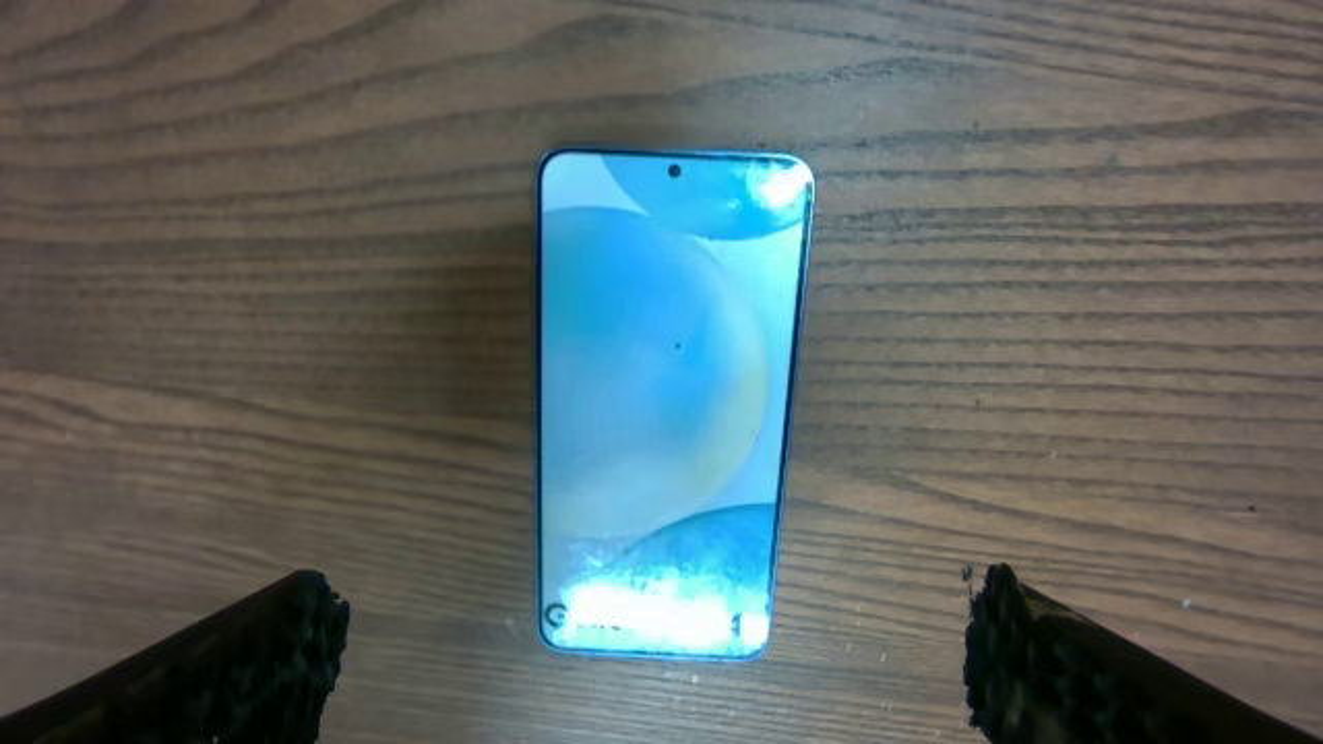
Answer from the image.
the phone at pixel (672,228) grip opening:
73 millimeters.
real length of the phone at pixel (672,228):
154 millimeters.
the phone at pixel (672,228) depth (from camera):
182 millimeters.
